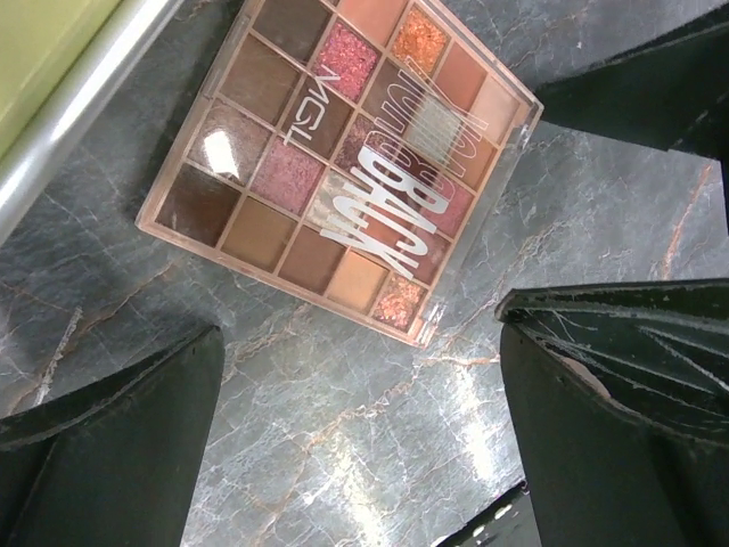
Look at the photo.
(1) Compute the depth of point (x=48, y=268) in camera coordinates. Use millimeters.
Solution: 127
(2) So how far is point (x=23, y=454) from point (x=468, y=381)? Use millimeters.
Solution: 177
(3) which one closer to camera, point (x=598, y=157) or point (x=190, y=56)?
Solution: point (x=190, y=56)
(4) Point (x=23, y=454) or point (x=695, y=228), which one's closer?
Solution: point (x=23, y=454)
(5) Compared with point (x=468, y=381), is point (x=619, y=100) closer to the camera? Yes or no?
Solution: Yes
